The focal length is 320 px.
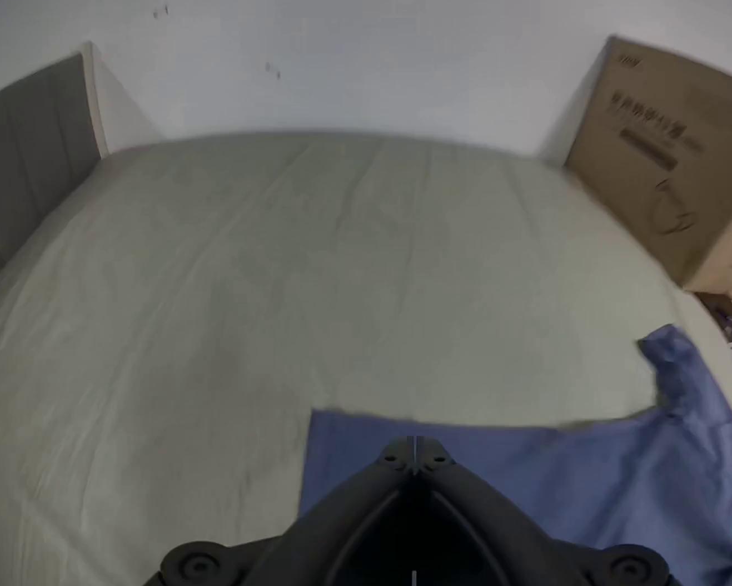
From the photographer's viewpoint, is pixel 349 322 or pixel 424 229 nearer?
pixel 349 322

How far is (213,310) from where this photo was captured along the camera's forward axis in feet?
1.093

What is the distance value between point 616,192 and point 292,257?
0.823 m

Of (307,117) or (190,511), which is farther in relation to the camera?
(307,117)

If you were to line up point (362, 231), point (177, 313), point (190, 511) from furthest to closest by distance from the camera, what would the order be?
point (362, 231)
point (177, 313)
point (190, 511)

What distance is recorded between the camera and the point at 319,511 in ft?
0.212

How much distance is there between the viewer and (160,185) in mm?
535

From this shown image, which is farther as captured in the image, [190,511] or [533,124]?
[533,124]

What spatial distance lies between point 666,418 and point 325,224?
53.9 cm

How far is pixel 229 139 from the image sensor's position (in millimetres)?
713

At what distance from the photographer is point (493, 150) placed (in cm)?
80.6

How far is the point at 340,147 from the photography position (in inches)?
26.91

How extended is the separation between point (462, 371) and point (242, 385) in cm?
21.3

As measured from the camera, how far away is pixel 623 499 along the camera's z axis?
0.624ft

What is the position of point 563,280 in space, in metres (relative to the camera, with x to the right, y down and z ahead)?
(0.295, -0.021, 0.411)

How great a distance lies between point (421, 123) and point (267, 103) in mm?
424

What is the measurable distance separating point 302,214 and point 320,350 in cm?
24.4

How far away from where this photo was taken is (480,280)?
15.52 inches

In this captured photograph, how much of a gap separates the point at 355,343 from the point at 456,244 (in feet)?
0.757

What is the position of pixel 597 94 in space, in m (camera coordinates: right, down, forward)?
(0.666, -0.621, 0.651)

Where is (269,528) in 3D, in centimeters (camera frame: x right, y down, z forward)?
(-8.0, 17.5, 19.0)

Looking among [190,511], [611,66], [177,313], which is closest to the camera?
[190,511]

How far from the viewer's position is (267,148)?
0.660 metres
